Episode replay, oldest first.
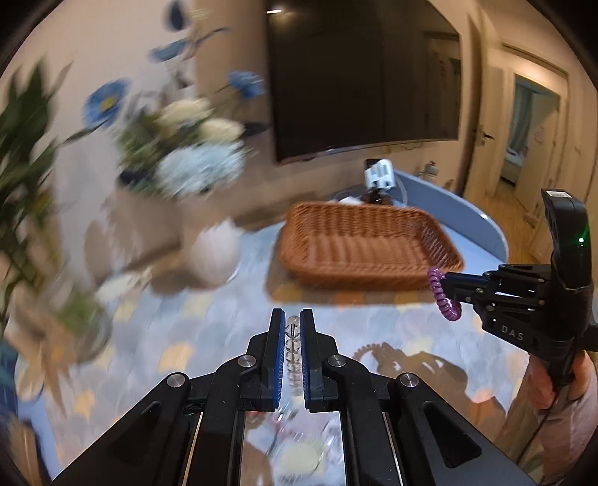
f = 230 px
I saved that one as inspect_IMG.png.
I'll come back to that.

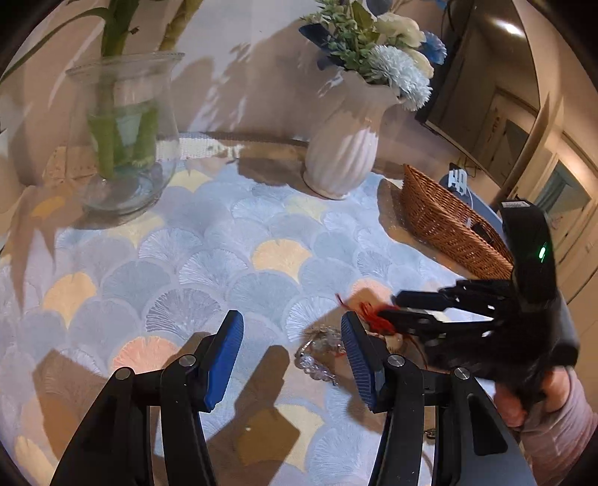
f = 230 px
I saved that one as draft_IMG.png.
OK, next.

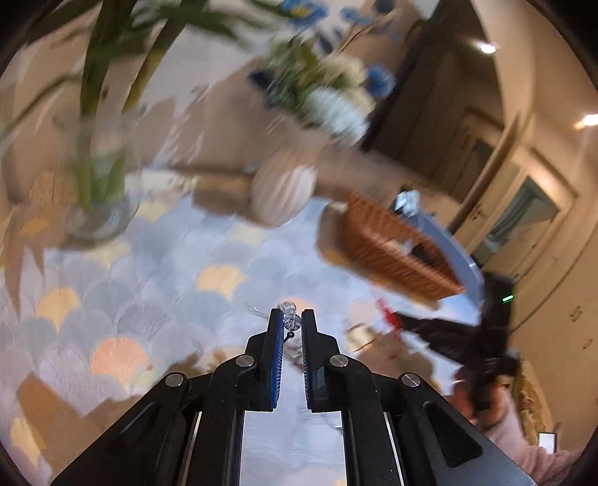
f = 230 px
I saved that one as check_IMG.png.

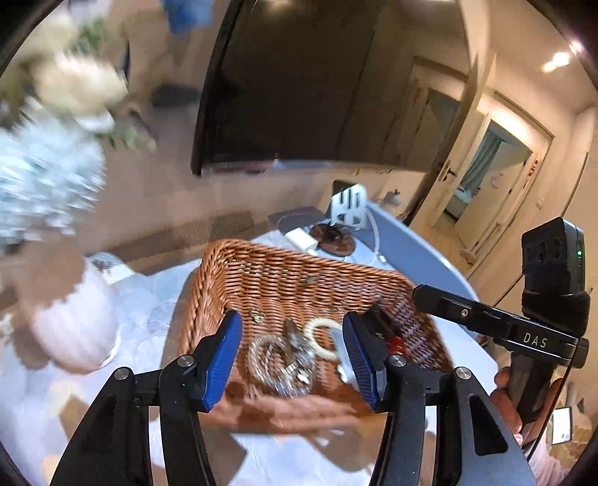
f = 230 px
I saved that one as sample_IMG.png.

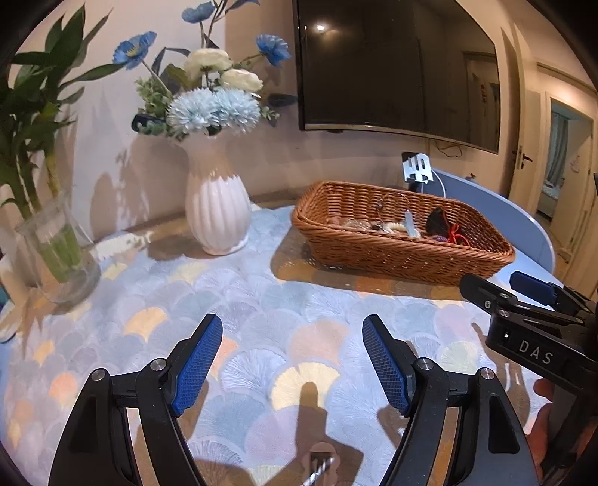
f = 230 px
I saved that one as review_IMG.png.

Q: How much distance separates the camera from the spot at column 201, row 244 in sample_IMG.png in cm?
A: 31.1 cm.
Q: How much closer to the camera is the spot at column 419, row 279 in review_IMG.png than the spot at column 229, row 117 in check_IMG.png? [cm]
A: 6.2 cm.
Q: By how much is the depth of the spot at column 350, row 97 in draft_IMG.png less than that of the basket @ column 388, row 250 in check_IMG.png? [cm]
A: 10.9 cm.
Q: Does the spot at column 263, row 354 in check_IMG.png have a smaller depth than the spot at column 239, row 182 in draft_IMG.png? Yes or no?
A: Yes.
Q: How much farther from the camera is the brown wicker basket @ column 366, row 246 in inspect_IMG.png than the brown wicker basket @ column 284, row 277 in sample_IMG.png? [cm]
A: 13.2 cm.
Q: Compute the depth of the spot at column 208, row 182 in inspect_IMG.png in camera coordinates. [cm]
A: 24.8 cm.
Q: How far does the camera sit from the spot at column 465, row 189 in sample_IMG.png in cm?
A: 386.4 cm.
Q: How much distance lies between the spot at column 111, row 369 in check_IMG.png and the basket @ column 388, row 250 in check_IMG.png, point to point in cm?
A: 37.4 cm.
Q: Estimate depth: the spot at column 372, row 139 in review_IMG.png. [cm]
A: 48.3 cm.
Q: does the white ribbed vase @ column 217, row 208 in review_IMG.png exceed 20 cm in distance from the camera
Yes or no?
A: Yes.
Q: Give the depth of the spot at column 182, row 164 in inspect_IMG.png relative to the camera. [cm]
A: 22.3 cm.
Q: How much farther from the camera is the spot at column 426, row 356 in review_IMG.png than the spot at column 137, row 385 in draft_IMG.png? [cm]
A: 11.0 cm.
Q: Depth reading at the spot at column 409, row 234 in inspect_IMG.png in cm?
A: 43.4 cm.
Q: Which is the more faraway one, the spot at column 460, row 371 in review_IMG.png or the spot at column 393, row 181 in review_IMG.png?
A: The spot at column 393, row 181 in review_IMG.png.
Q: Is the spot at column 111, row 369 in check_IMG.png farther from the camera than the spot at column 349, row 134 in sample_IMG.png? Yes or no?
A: No.
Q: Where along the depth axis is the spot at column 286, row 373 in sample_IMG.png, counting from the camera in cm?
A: 19.3 cm.
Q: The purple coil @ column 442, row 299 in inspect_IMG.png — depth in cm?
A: 17.3 cm.
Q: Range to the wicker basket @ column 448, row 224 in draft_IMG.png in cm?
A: 26.1 cm.
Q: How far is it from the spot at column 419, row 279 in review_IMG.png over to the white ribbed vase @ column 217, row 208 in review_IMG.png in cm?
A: 26.6 cm.
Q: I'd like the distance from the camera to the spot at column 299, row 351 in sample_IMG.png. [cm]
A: 21.2 cm.
